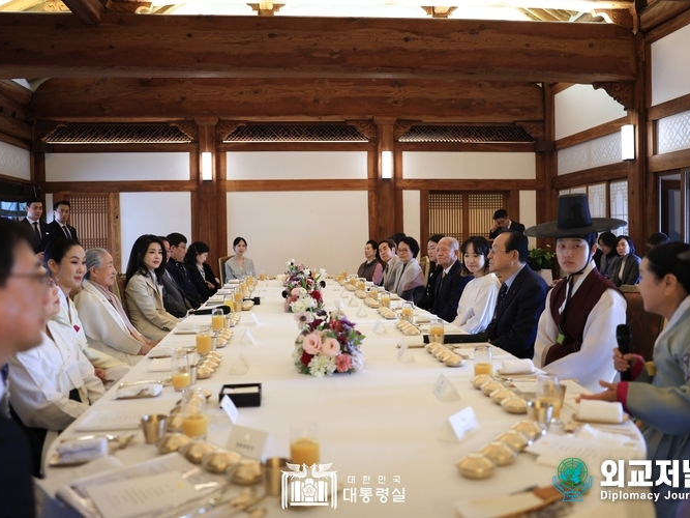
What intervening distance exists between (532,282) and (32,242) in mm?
2653

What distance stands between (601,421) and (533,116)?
8426mm

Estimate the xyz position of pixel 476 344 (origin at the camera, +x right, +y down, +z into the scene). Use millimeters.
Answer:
(594, 386, 2838)

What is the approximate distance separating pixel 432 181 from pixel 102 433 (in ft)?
27.3

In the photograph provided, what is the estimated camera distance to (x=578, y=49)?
6.42 metres

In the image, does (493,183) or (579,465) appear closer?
(579,465)

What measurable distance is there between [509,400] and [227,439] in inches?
31.7

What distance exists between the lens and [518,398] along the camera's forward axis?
1.82 metres

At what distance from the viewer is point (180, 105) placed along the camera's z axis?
8.86 meters

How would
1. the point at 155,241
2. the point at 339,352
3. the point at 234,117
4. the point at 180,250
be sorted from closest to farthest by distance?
the point at 339,352
the point at 155,241
the point at 180,250
the point at 234,117

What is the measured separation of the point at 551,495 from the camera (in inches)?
47.2

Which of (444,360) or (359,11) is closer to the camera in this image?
(444,360)

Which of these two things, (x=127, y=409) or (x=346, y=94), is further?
(x=346, y=94)

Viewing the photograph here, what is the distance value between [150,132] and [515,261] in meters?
7.29

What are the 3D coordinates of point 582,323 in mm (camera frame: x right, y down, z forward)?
(1052, 286, 2776)

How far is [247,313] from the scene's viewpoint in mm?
4216

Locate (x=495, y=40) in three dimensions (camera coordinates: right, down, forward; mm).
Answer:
(1492, -2167, 6245)

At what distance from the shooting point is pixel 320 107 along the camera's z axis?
8.95 m

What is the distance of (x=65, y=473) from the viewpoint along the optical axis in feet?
4.42

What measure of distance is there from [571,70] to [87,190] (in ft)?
22.3

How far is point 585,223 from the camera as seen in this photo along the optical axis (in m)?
2.95

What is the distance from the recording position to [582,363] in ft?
8.66

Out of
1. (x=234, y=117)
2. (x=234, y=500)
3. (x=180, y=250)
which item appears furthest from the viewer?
(x=234, y=117)
